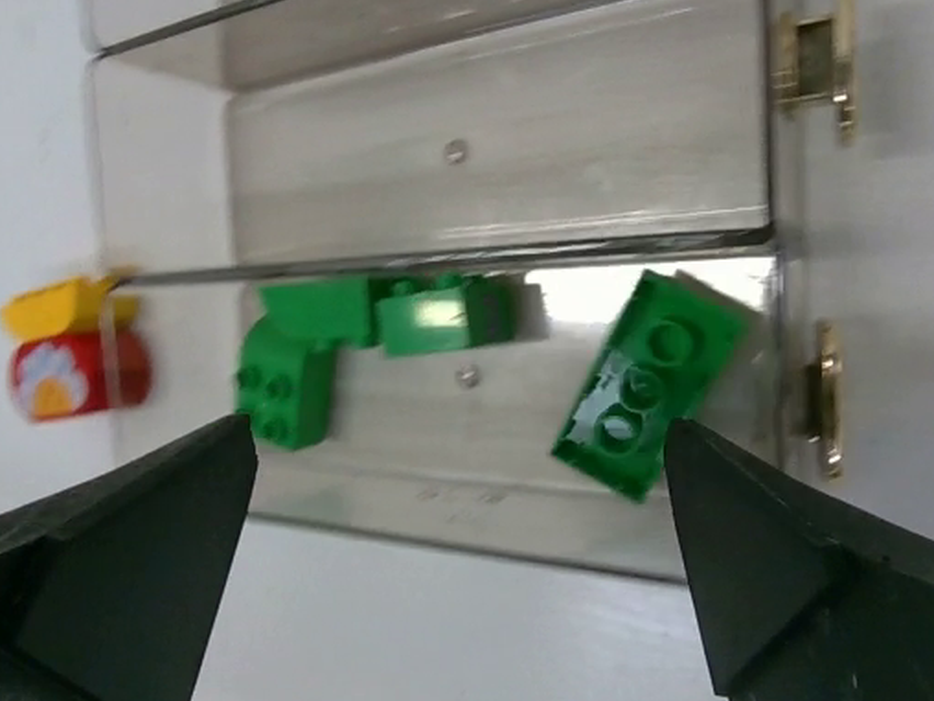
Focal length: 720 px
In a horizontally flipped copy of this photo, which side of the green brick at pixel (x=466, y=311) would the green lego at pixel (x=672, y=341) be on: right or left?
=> left
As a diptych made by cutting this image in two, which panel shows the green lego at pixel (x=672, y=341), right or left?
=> right
